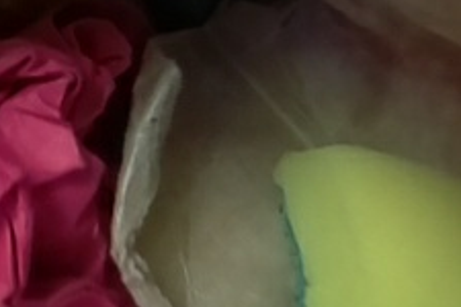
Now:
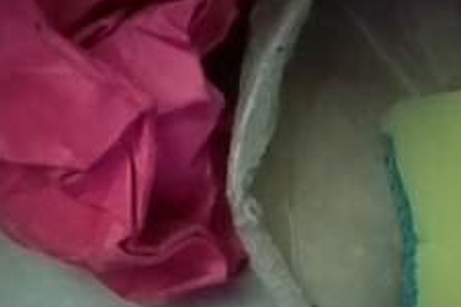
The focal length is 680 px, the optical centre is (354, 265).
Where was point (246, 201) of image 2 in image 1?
[131, 259]
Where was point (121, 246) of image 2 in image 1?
[6, 303]
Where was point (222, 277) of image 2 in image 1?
out of view
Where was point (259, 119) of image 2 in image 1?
[139, 184]
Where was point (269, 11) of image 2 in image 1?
[147, 84]
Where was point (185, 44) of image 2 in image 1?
[58, 119]
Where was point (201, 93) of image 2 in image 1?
[78, 161]
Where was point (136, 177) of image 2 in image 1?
[15, 240]
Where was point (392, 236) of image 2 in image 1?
[286, 280]
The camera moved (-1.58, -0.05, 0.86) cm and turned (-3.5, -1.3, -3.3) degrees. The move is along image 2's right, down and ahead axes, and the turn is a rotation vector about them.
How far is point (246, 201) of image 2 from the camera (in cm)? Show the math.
Match in image 1: (131, 259)
Lens distortion: small
Corrected for the turn = (131, 259) rotated by (3.5, 1.3, 3.3) degrees = (149, 205)
Parallax in x = 149 − 246 = -97 px
Pixels from centre = 149 − 354 = -205 px
Depth = (focal length × move right − pixels from centre × move ahead) ÷ parallax = (680 × (-1.58) − (-205) × 0.86) ÷ (-97) = (-1074.4 − (-176.3)) ÷ (-97) = -898.1 ÷ (-97) = 9.3 cm
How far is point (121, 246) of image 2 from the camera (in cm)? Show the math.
Match in image 1: (6, 303)
Lens distortion: too large to triangulate
Depth by eye ≈ 7.9 cm
